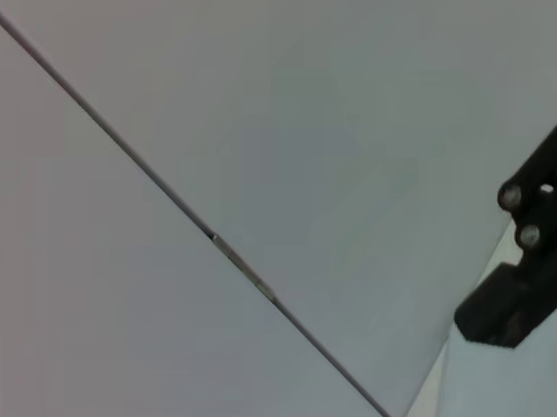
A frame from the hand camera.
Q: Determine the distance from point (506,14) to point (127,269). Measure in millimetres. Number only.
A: 313
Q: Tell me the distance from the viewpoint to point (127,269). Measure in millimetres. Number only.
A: 366
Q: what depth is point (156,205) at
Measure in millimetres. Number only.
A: 375
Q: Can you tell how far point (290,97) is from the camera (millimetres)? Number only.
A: 424
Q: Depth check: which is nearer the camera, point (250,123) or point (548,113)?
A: point (250,123)
